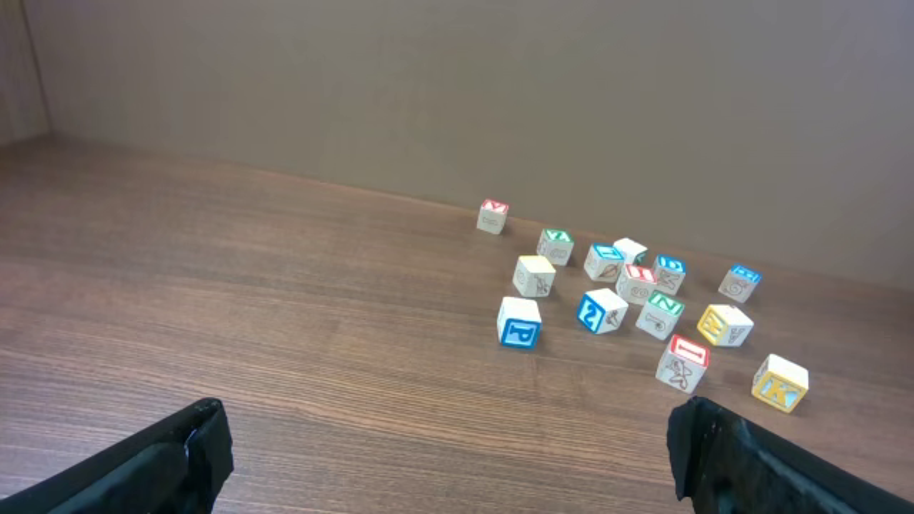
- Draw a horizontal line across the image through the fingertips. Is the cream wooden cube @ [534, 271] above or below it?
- Above
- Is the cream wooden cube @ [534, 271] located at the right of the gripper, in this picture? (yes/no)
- Yes
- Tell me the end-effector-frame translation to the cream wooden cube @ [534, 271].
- Right 0.073 meters, down 0.139 meters and forward 0.330 meters
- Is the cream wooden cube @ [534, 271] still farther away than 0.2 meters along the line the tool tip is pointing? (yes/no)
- Yes
